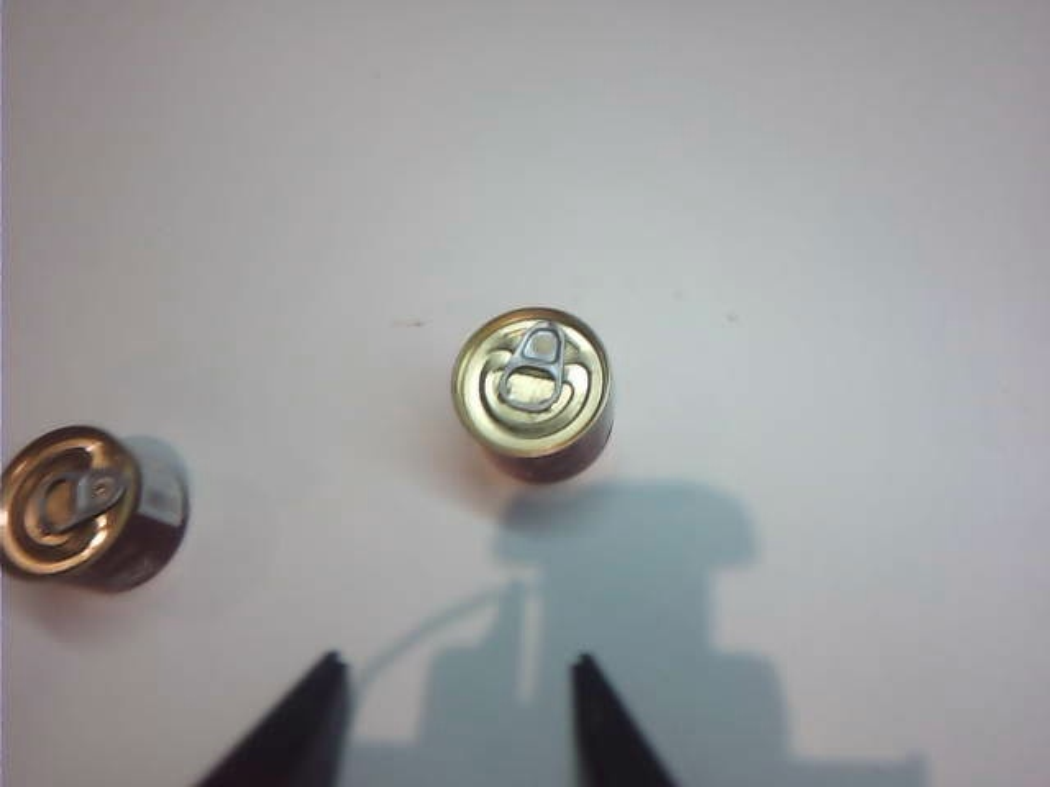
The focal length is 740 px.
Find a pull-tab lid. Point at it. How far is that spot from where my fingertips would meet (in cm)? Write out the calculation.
Where the fingertips would meet: at (464, 681), depth: about 9.6 cm
Pull-tab lid: at (71, 484), depth: about 26.2 cm
Forward = object depth - fingertip depth = 26.2 - 9.6 = 16.6 cm
Right of the fingertips: about -15.3 cm
Down from the fingertips: about -0.5 cm
Distance = sqrt(forward^2 + right^2 + down^2) = sqrt(16.6^2 + (-15.3)^2 + (-0.5)^2) = 22.6 cm
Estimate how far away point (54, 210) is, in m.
0.366
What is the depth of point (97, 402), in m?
0.319
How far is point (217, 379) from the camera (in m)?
0.315
